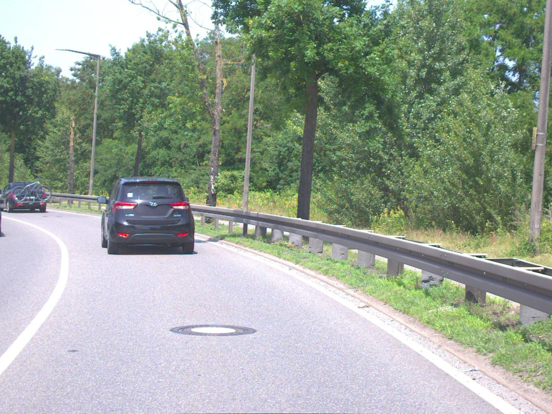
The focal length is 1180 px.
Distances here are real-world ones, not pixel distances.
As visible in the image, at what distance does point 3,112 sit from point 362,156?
128 feet

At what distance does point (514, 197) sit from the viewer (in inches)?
1243

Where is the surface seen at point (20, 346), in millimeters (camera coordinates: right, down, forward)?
(-2302, 1246, 10635)

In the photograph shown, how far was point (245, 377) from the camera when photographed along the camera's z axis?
9.09 metres

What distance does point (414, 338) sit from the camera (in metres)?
11.4

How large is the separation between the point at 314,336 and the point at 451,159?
23.1m

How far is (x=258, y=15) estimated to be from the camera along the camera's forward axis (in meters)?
26.3

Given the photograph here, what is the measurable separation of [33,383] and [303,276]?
32.1ft

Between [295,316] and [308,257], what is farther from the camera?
[308,257]

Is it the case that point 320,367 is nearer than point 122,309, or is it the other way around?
point 320,367

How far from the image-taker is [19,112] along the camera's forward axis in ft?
234

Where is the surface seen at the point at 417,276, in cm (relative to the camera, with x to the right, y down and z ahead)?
(196, 96, 1644)

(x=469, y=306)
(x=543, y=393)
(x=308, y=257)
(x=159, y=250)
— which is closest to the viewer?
(x=543, y=393)

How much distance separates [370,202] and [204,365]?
2794 centimetres

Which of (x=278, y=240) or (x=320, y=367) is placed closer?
(x=320, y=367)

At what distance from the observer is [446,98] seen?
37.5 m

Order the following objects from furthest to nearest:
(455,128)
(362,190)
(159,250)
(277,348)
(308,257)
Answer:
(362,190) → (455,128) → (159,250) → (308,257) → (277,348)

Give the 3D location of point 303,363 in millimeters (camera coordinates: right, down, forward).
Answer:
(222, 1280, 9731)

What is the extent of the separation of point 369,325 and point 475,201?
2053cm

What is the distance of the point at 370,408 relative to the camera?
313 inches

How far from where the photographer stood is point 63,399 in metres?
8.19

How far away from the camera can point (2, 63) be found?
71648 mm

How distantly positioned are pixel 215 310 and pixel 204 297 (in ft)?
4.58
